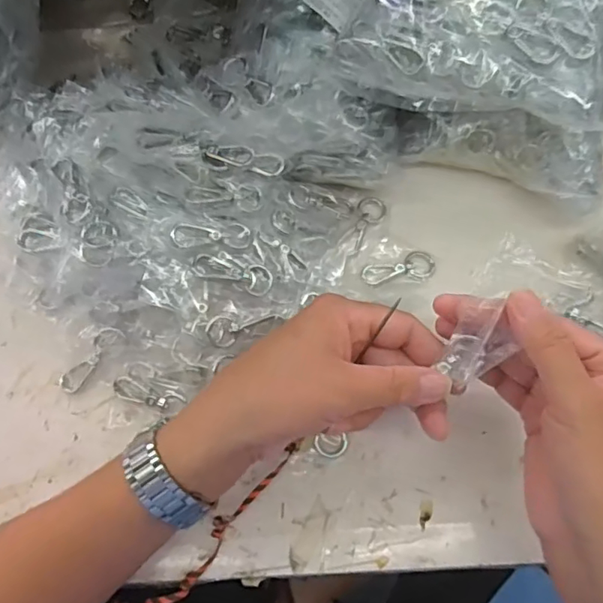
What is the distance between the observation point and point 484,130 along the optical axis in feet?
1.304

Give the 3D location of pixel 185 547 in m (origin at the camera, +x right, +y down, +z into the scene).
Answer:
(-0.076, 0.161, 0.349)

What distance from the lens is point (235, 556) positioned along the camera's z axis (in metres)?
0.344

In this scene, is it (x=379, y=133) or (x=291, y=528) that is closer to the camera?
(x=291, y=528)

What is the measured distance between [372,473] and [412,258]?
164mm

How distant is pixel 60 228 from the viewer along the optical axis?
14.44 inches

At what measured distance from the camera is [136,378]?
37.9 centimetres

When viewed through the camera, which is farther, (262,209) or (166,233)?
(262,209)

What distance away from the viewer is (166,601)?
32.9 centimetres

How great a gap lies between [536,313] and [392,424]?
0.436 ft

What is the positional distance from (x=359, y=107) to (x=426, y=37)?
0.212ft

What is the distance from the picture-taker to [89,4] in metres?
0.523

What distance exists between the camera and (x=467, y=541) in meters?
0.347

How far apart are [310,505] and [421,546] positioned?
2.96 inches

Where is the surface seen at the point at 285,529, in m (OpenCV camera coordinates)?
(-0.011, 0.149, 0.350)

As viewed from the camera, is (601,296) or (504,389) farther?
(601,296)

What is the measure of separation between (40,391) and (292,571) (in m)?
0.216

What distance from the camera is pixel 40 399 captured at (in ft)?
1.257

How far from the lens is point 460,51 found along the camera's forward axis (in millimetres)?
338

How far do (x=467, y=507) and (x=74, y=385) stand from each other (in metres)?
0.284

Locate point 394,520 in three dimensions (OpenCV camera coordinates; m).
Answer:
(0.061, 0.143, 0.350)
